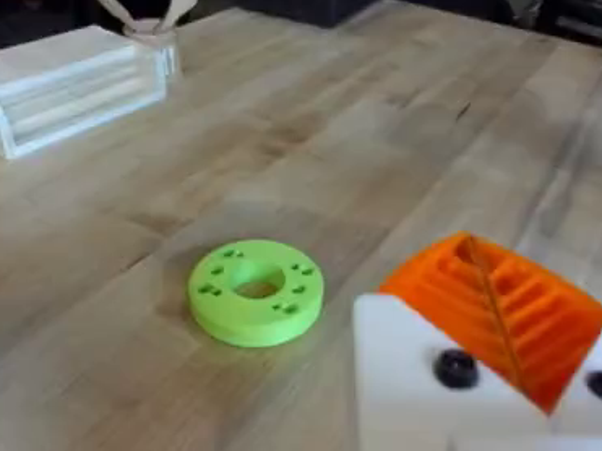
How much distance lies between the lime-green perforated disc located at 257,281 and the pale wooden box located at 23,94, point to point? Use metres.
Looks like 0.315 metres.
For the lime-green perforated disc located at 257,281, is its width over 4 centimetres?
Yes
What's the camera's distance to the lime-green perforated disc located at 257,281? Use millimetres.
It's 414 millimetres away.
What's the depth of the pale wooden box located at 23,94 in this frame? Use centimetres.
The camera is 55.0 centimetres from the pale wooden box located at 23,94.
